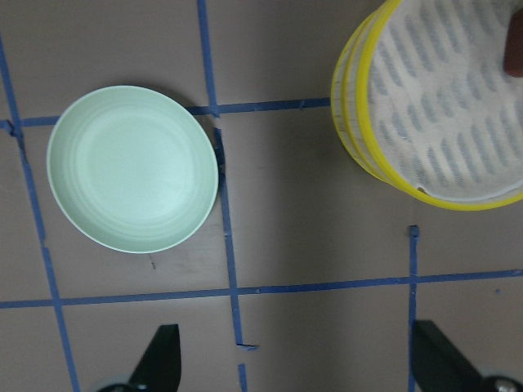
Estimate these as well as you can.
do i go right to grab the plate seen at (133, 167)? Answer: No
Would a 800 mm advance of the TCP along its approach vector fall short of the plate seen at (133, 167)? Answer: No
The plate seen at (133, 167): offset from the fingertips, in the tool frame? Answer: 174 mm to the left, 59 mm up, 312 mm forward
